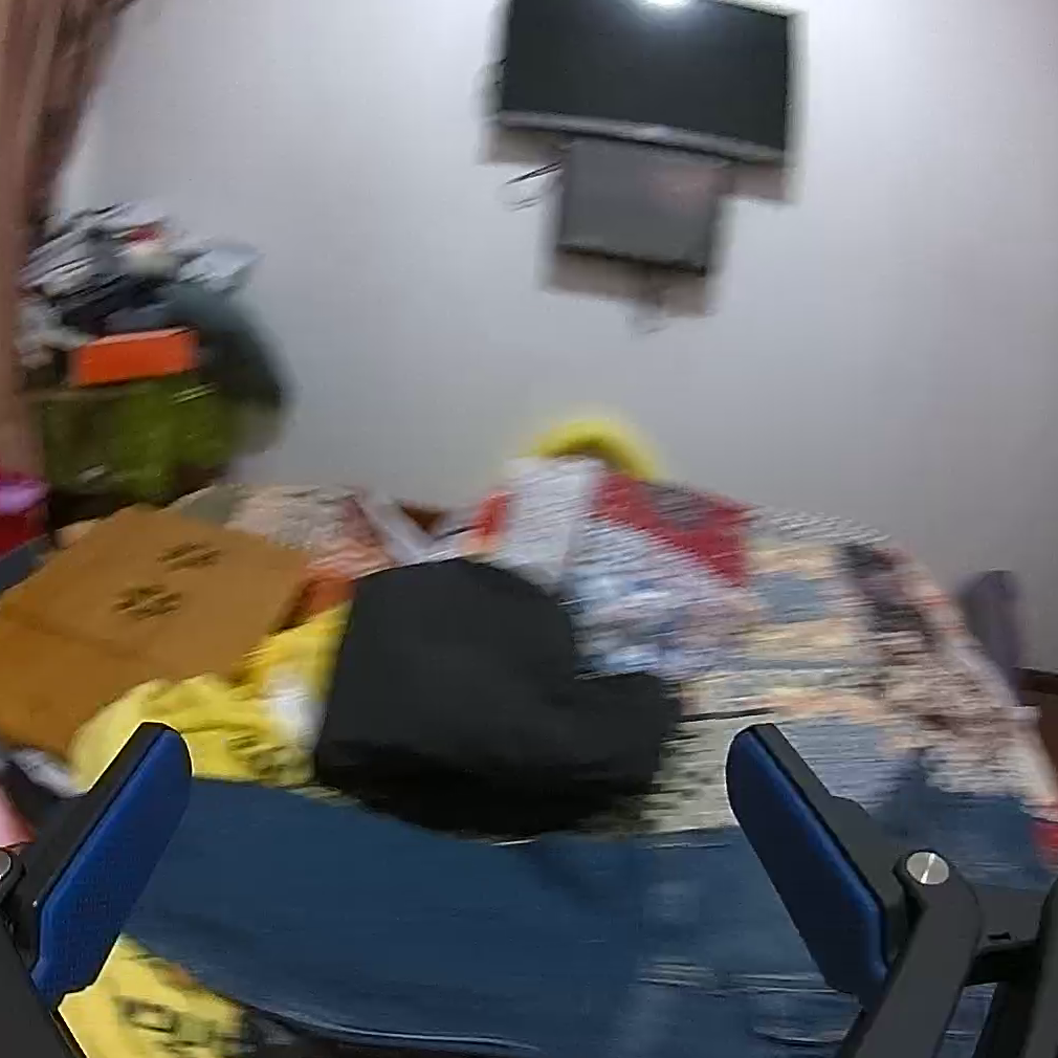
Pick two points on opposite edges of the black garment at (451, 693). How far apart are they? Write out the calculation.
Physical size ~ 24.1 cm
Edges: (336, 660), (659, 754)
Size in pixels = sqrt((659 - 336)**2 + (754 - 660)**2) = 336 px
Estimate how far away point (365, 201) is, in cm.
149.1
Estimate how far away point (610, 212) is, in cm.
129.6
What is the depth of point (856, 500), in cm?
144.7
